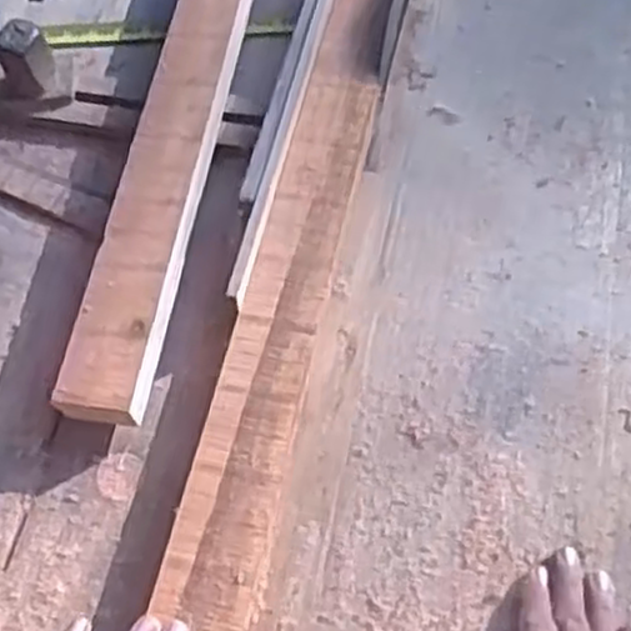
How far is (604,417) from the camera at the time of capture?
2.179 feet

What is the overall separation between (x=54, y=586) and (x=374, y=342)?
28.2cm

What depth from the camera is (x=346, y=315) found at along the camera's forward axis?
0.71 m

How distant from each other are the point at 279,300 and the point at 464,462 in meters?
0.17

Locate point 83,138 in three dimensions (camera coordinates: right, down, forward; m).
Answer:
(-0.207, -0.158, 0.806)

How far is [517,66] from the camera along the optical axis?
840mm

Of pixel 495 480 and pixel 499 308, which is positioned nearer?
pixel 495 480

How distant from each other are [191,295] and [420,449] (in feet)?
0.69

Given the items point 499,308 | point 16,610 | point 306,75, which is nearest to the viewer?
point 16,610

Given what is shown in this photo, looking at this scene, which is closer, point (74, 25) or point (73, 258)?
point (73, 258)

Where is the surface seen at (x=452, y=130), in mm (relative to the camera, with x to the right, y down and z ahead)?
(120, -161, 801)

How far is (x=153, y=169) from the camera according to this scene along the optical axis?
2.403 feet

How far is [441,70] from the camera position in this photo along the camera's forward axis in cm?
83.6

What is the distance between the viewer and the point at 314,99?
2.542 ft

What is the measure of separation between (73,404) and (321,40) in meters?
0.39

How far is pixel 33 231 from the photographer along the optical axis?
764mm

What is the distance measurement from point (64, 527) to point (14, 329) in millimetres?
169

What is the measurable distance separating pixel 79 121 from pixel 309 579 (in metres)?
0.45

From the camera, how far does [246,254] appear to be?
2.263ft

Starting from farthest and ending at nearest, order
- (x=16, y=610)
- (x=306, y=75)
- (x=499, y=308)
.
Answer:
1. (x=306, y=75)
2. (x=499, y=308)
3. (x=16, y=610)

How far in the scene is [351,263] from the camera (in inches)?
28.98

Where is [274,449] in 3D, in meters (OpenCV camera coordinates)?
(-0.028, 0.089, 0.627)

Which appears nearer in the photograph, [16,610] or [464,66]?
[16,610]
